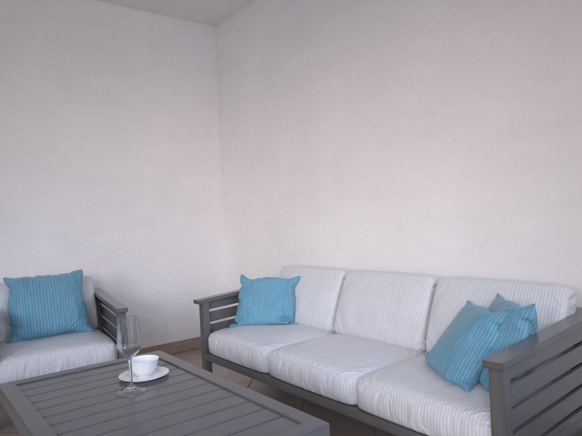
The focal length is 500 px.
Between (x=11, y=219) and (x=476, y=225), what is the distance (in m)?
3.09

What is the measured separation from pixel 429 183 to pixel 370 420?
1.34 m

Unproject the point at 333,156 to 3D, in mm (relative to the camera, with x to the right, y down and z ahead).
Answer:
(293, -421, 3444)

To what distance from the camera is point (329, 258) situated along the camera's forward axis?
11.5 feet

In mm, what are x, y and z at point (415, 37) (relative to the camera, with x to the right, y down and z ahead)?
(711, -1031, 2872)

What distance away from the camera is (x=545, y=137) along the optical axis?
2320 mm

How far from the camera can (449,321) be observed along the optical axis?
2424 mm

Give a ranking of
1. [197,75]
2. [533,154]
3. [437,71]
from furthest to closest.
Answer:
[197,75] > [437,71] > [533,154]

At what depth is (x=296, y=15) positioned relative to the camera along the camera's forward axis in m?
3.70

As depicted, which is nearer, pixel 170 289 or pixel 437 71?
pixel 437 71

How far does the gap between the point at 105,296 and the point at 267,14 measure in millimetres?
2466

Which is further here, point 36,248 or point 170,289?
point 170,289

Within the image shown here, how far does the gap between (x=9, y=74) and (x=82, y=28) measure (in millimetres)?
668

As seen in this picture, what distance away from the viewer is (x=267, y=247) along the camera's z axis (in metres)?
4.11

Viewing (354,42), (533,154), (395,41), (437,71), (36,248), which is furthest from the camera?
(36,248)

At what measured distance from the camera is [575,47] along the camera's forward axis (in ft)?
7.23

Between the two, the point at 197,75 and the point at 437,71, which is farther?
the point at 197,75

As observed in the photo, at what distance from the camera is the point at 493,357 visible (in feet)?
5.57

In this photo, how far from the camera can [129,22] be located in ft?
13.6

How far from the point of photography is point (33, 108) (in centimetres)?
368

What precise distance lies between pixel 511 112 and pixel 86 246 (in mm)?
3096

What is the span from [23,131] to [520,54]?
327 centimetres

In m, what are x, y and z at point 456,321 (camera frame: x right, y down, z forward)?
(0.72, 0.45, 2.20)
